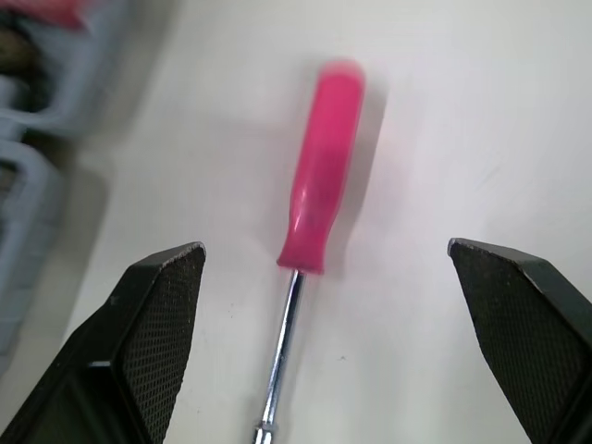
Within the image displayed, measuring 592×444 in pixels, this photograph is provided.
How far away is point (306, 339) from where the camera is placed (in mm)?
144

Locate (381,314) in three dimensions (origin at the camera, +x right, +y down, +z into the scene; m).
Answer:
(0.035, 0.036, 0.143)

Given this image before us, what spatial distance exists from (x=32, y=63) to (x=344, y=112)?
0.137 metres

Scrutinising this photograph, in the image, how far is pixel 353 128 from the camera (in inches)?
5.79

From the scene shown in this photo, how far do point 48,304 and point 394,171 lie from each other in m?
0.147

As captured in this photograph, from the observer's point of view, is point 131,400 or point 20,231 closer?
point 131,400

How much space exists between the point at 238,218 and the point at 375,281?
0.062 metres

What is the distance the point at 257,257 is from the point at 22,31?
146 mm

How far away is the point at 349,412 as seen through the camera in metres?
0.138

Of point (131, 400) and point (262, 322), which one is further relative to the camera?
point (262, 322)

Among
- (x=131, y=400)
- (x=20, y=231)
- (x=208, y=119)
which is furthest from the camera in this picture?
(x=208, y=119)

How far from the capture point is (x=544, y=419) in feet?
0.212

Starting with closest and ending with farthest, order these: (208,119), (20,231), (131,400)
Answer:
1. (131,400)
2. (20,231)
3. (208,119)

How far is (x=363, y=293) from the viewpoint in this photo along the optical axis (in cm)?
14.5

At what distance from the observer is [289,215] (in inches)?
6.03

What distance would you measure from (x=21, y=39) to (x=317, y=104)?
0.438 feet

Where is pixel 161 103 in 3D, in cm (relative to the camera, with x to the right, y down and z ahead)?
(-5.9, -5.4, 16.1)

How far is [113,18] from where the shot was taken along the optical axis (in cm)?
15.4

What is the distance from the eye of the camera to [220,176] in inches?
6.14

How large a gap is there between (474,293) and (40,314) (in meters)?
0.149

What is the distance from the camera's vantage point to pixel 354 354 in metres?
0.142

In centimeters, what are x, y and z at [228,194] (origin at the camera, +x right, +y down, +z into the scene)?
(-2.8, -1.2, 15.5)
